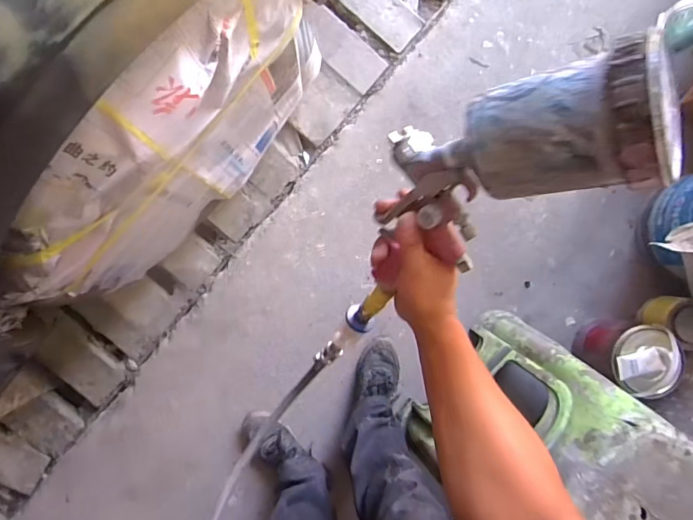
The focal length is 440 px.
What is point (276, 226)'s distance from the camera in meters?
1.016

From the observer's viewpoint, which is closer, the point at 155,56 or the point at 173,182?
the point at 155,56

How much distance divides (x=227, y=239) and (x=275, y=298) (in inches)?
7.25

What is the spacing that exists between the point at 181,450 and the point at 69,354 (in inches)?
14.16

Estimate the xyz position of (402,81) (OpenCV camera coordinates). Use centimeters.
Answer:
(13.3, -42.4, 103.8)

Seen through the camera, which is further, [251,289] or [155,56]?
[251,289]

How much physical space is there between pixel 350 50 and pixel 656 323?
94.6cm

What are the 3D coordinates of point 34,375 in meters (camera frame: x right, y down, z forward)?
(-0.734, 0.273, 1.032)

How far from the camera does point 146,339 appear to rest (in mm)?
1053

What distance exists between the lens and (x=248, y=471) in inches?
40.20

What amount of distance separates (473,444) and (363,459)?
19.87 inches

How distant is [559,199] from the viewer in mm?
1039

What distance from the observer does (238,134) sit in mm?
770

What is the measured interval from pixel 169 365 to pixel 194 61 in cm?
76.1

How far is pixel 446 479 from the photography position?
40.7cm

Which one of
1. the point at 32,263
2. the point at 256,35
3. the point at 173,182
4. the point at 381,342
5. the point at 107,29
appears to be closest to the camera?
the point at 107,29

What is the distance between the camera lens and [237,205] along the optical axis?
1043 mm

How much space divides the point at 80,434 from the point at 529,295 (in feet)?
3.754

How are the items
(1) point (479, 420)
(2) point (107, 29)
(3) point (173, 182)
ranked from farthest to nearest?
1. (3) point (173, 182)
2. (1) point (479, 420)
3. (2) point (107, 29)

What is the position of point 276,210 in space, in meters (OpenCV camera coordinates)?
(-0.163, -0.116, 1.022)

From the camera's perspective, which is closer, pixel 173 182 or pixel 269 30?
pixel 269 30

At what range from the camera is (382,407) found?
3.164 feet

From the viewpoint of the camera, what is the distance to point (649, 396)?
929 mm
